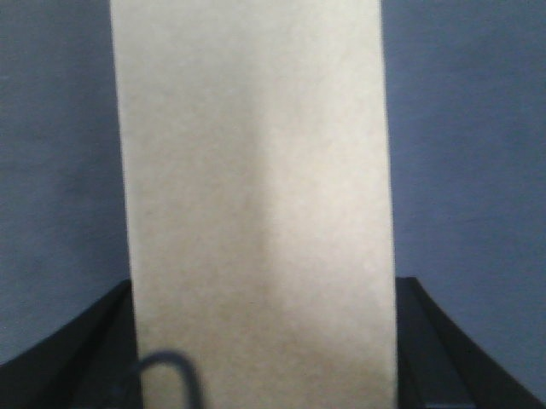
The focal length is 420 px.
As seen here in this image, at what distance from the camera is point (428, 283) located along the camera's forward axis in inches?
12.91

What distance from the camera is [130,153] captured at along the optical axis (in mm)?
86

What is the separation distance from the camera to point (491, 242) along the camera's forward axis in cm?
33.4

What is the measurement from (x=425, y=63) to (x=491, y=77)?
2.20 inches

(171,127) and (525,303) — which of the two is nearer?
(171,127)

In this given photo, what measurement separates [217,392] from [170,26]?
7.4 cm

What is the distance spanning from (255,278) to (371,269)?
0.91 inches

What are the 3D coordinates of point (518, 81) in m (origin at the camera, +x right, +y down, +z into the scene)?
(0.209, -0.086, 0.351)

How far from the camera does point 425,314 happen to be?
0.305 feet

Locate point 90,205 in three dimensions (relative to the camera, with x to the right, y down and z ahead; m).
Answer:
(-0.133, 0.016, 0.327)

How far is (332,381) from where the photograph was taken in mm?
85

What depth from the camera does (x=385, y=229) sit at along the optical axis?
8.5cm

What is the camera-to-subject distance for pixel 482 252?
1.091ft

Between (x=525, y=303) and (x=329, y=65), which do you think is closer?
(x=329, y=65)

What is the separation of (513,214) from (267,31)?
0.324 m

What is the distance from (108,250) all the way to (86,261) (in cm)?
1.8

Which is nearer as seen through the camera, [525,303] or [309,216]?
[309,216]

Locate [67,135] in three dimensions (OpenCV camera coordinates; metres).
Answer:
(-0.153, -0.039, 0.333)

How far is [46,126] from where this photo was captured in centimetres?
33.4

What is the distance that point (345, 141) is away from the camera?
0.281 ft

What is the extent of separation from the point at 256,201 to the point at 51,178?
0.292 metres
